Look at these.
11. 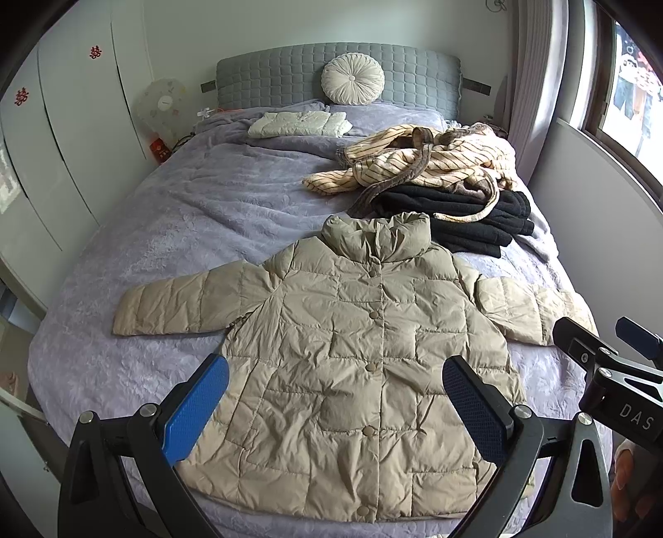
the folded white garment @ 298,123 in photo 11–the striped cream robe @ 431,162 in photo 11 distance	57.0 cm.
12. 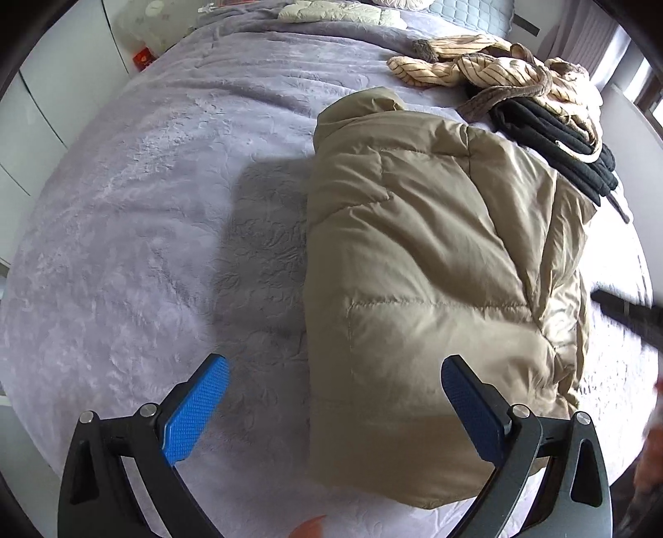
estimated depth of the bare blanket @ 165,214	30.8 cm.
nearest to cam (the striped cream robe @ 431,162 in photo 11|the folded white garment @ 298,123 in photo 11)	The striped cream robe.
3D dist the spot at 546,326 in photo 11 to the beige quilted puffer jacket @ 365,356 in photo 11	34.7 cm.
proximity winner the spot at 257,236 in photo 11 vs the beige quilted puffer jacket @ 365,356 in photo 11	The beige quilted puffer jacket @ 365,356 in photo 11.
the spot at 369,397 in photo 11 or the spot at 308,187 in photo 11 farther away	The spot at 308,187 in photo 11.
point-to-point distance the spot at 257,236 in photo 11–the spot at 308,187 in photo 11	19.0 cm.
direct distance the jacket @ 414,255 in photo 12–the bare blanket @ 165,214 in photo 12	34.2 cm.
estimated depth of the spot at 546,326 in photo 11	33.5 cm.
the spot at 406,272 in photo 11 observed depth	39.0 cm.
